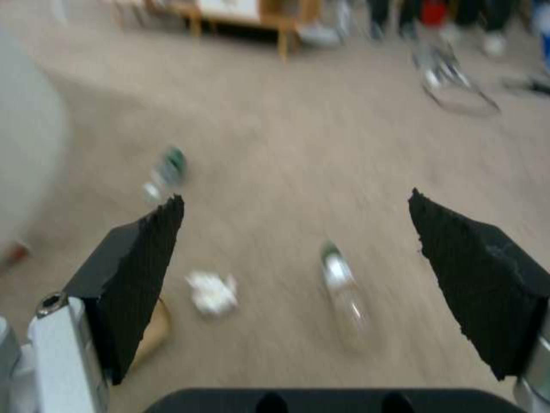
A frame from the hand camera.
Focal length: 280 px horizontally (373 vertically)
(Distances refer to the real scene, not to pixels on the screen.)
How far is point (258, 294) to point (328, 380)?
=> 16.3 centimetres.
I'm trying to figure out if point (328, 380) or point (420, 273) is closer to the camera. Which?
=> Point (328, 380).
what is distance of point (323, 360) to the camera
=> 44.6 centimetres.
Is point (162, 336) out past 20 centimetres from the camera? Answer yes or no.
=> Yes.
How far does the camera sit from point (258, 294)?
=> 51.7 centimetres.
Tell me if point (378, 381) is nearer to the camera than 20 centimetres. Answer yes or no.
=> No.
